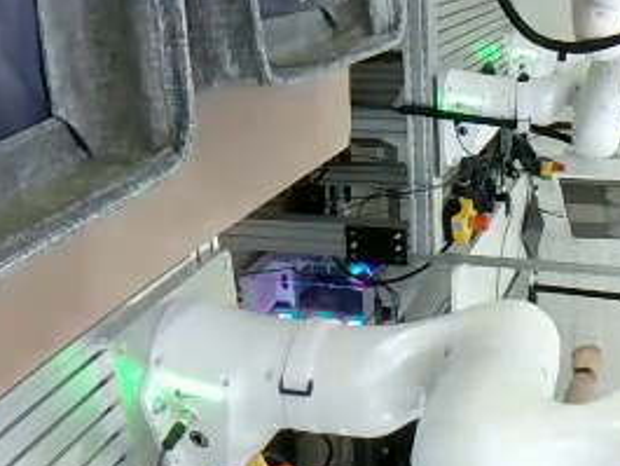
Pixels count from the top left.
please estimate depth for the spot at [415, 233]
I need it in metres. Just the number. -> 1.92
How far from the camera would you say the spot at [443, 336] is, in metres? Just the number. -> 0.79
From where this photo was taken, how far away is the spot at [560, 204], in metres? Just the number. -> 2.80
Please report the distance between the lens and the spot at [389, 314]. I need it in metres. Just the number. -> 2.47
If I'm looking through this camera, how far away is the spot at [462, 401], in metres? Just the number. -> 0.69
